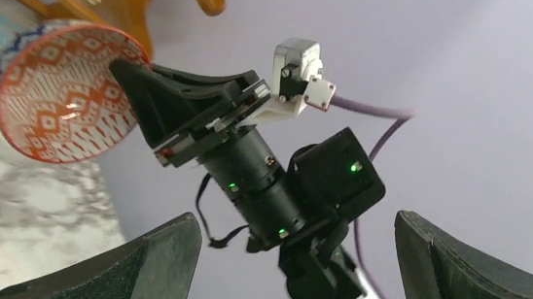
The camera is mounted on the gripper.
<question>What's the range from the camera to the red-patterned bowl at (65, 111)?
A. 19.1 centimeters
B. 31.8 centimeters
C. 53.1 centimeters</question>
<answer>B</answer>
<question>Is the red-patterned bowl left or right of the gripper, and by how much?
A. 20.1 centimeters right
B. 20.1 centimeters left</question>
<answer>B</answer>
